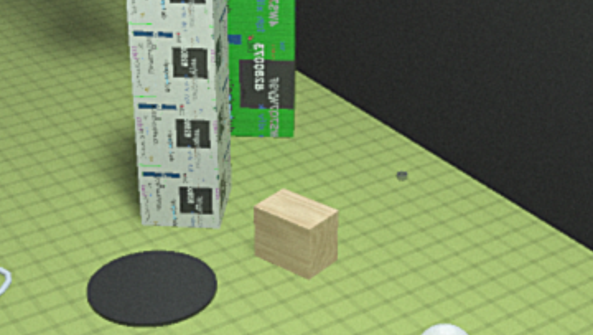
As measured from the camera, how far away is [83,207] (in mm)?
1040

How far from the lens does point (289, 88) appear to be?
1.134 meters

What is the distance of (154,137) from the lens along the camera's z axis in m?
0.970

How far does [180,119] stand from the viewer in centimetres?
95.9

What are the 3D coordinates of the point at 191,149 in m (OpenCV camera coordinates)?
(-0.087, -0.015, 0.971)

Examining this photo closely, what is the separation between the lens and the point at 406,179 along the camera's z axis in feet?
3.554

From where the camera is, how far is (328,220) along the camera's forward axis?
3.059 ft

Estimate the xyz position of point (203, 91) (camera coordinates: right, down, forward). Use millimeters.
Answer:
(-76, -62, 945)

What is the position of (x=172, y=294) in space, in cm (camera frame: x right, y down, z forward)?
(-9.7, 9.9, 91.3)

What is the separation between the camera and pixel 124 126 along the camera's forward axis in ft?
3.879

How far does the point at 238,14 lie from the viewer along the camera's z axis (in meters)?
1.100

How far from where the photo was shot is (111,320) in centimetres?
88.7
